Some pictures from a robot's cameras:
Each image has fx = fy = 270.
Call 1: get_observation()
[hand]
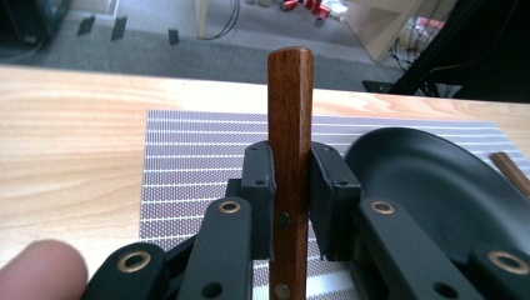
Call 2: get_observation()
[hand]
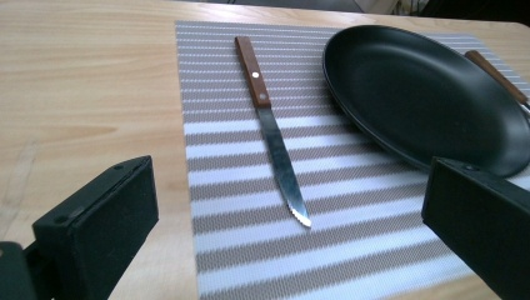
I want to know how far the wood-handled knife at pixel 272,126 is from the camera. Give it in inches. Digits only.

9

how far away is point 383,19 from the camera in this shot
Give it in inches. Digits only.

16

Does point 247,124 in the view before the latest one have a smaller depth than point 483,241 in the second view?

No.

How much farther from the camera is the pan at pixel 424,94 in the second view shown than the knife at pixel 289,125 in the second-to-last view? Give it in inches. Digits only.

8

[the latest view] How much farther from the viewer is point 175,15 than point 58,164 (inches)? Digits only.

5

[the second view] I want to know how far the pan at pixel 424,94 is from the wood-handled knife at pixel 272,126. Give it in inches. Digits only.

7

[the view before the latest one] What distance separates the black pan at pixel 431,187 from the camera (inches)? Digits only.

10

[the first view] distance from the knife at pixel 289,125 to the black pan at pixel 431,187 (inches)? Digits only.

9

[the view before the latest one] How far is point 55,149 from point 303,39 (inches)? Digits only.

71

